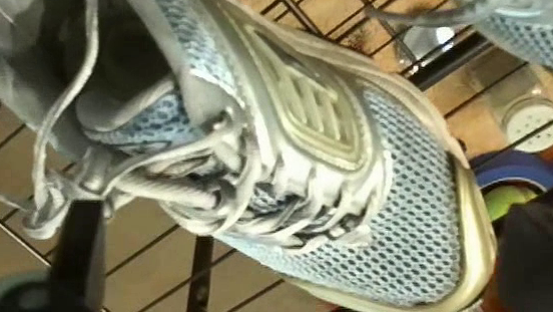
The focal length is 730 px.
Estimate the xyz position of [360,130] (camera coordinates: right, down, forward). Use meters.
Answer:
(0.027, -0.008, 0.251)

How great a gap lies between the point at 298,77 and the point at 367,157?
0.121 ft

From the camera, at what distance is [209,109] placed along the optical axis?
206 mm

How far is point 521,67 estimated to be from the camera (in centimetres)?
58.2

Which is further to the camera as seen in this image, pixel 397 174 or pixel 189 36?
pixel 397 174

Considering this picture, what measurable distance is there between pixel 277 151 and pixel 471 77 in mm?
389

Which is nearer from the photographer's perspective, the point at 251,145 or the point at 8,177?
the point at 251,145

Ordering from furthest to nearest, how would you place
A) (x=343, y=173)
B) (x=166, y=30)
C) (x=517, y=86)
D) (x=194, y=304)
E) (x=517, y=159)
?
(x=517, y=159)
(x=517, y=86)
(x=194, y=304)
(x=343, y=173)
(x=166, y=30)

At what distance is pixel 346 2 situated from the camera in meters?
0.52

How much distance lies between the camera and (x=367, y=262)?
0.936 feet

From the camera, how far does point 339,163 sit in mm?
243

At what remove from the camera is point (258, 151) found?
8.37 inches

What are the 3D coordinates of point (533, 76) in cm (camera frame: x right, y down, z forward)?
(18.8, -5.9, 58.6)

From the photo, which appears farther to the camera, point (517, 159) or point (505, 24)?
point (517, 159)

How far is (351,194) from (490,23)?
0.07 metres

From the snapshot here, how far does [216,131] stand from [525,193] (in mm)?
512

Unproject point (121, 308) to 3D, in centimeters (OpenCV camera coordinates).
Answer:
(-38.9, 38.4, 181.7)

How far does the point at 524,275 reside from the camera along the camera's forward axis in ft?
0.52

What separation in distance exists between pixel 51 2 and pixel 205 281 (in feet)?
0.92

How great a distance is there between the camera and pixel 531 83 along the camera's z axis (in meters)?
0.59

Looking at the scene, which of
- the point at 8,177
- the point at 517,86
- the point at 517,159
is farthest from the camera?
the point at 8,177

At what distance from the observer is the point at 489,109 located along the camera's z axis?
0.61 metres

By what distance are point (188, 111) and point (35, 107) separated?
0.195ft
